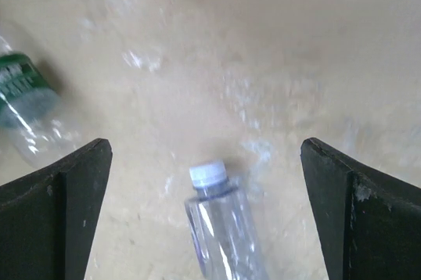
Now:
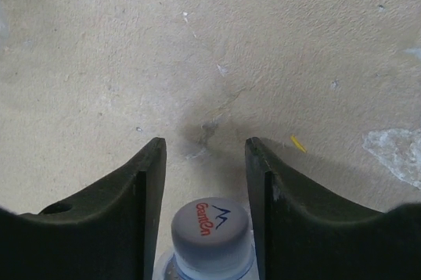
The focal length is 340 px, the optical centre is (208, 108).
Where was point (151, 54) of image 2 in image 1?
[144, 149]
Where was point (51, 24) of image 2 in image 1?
[101, 137]
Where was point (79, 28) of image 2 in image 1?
[113, 139]
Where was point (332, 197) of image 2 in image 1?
on the gripper
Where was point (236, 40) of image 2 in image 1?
[177, 142]
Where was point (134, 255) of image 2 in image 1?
on the gripper
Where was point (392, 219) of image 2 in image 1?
on the gripper
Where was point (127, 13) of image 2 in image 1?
[134, 132]
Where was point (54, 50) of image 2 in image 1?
hidden
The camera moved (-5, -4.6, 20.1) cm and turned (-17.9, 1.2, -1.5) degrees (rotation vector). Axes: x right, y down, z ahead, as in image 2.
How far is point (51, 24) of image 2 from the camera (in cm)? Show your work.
In image 1: (101, 137)
Lens distortion: small
Without the rotation = (101, 137) rotated by (17.9, -1.2, 1.5) degrees = (91, 26)
Disparity in x = 91 - 51 = 40 px
Pixels from centre = 91 - 208 = -117 px
Depth = (focal length * move right - pixels from centre * move ahead) / disparity = (340 * (-5) - (-117) * 20.1) / 40 = (-1700 - (-2351.7)) / 40 = 651.7 / 40 = 16.3 cm
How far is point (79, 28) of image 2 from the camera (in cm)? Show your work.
In image 1: (113, 139)
Lens distortion: small
Without the rotation = (113, 139) rotated by (17.9, -1.2, 1.5) degrees = (104, 29)
Disparity in x = 104 - 79 = 25 px
Pixels from centre = 104 - 208 = -104 px
Depth = (focal length * move right - pixels from centre * move ahead) / disparity = (340 * (-5) - (-104) * 20.1) / 25 = (-1700 - (-2090.4)) / 25 = 390.4 / 25 = 15.6 cm
